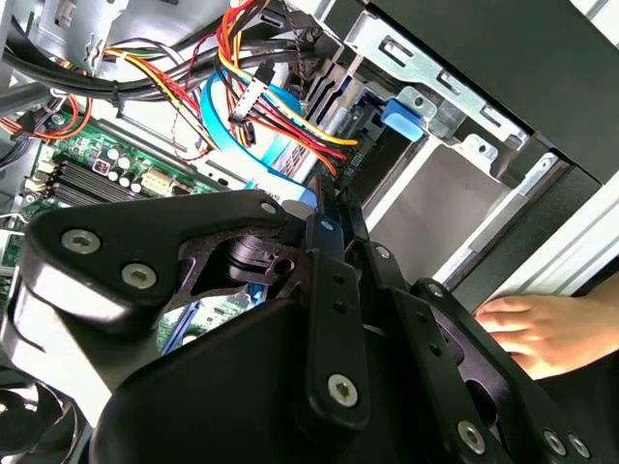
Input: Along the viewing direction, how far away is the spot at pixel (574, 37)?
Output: Estimated at 12.8cm.
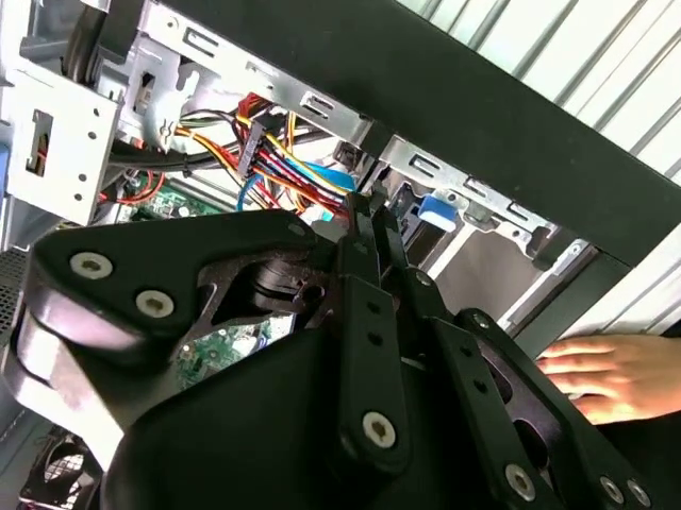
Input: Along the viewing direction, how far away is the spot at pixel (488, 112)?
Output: Estimated at 14.9cm.
